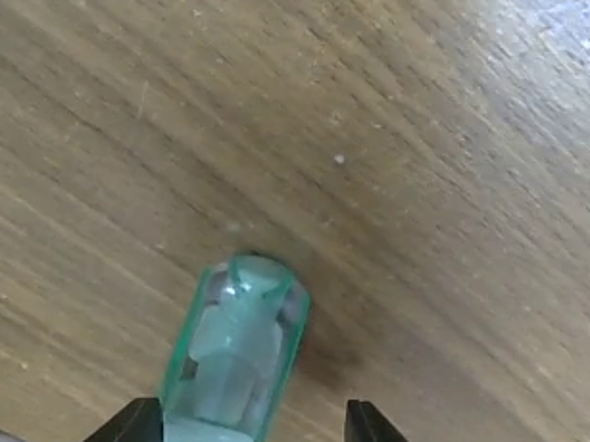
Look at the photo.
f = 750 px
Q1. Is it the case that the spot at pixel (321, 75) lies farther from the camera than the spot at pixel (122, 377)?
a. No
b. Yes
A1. a.

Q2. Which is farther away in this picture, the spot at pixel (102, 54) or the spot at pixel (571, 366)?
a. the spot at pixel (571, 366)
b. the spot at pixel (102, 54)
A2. a.

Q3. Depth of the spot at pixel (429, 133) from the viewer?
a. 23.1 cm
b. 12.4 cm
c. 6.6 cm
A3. b.

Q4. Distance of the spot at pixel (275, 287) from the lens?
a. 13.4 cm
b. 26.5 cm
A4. a.

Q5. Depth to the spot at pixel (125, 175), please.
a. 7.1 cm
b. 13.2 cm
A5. b.

